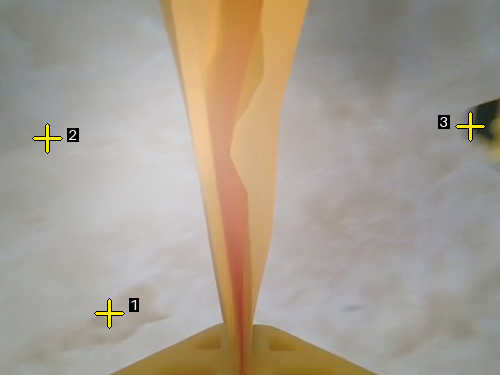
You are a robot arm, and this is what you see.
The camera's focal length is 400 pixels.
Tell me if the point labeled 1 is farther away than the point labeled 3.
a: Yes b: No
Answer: a
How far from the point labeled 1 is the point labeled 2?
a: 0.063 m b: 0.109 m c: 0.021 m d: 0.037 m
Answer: b
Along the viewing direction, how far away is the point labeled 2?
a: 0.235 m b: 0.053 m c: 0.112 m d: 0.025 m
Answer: a
